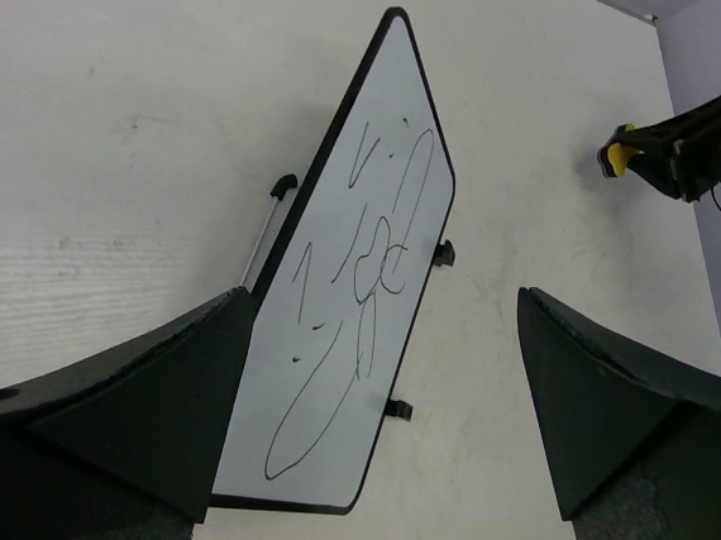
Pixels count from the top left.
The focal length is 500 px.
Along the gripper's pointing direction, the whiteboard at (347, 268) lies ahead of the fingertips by 9.5 centimeters.
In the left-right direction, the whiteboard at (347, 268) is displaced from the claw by 2.9 centimeters left.
